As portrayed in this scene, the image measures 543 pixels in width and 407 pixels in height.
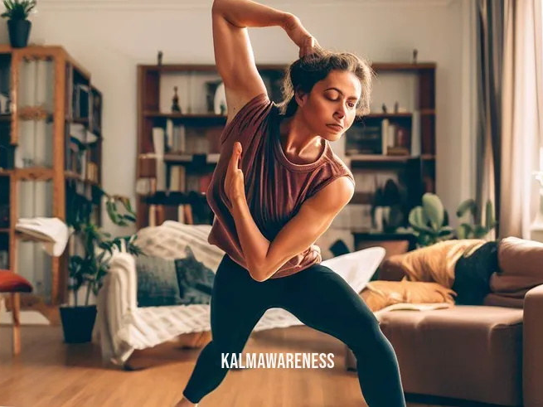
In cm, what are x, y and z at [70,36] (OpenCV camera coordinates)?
(-184, -153, 625)

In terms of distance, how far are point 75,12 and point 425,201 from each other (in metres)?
3.60

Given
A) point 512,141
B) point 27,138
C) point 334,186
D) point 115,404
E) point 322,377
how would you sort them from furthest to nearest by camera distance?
point 27,138
point 512,141
point 322,377
point 115,404
point 334,186

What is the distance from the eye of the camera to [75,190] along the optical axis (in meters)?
5.60

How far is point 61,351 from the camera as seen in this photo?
4334 millimetres

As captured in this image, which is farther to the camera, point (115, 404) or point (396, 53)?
point (396, 53)

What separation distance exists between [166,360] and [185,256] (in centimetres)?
65

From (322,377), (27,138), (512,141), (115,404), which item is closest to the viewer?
(115,404)

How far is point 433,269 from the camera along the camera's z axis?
148 inches

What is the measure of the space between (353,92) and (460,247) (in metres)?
2.79

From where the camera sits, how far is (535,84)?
4.34 meters

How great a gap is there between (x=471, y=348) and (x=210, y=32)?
13.9 ft

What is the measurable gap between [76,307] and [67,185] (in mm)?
1267

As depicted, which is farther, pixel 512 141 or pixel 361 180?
pixel 361 180

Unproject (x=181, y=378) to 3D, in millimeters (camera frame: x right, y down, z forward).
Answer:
(-466, 902, 3513)

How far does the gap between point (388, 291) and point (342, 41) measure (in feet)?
10.9

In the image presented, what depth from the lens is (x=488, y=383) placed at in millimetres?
2878

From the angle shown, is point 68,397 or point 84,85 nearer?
point 68,397

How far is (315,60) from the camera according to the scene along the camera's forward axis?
1206 mm

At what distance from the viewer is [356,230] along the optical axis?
6.00m

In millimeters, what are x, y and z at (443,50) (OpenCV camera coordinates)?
(1552, -1380, 6137)

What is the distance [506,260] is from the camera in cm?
349

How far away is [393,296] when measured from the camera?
11.3ft
